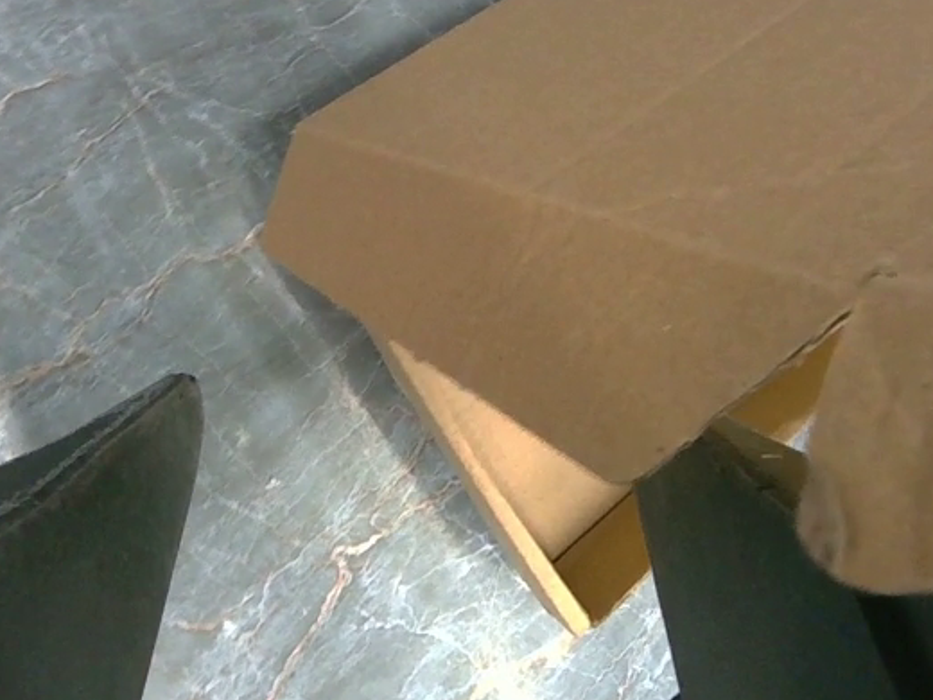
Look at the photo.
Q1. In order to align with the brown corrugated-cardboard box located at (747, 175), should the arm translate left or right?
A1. right

